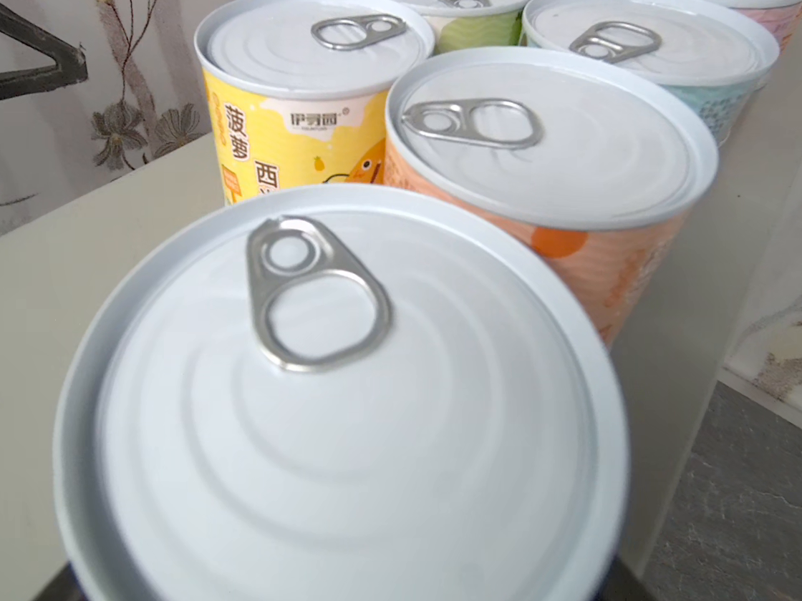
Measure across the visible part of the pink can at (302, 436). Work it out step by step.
Physical size: about 7.2 cm
Opposite edges: (54, 436), (626, 436)
Size in the image = 626 - 54 = 572 px
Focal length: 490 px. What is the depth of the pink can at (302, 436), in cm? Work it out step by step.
Distance = focal length * physical size / size in the image = 490 * 7.2 / 572 = 6.2 cm
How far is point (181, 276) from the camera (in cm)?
8.2
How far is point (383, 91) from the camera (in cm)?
13.4
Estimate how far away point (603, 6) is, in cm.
17.7
